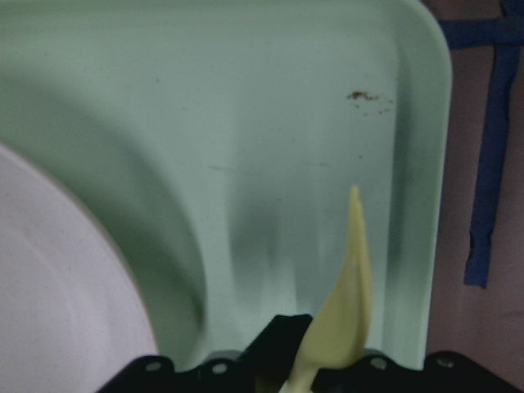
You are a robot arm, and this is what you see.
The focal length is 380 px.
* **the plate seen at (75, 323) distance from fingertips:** 3.6 inches.
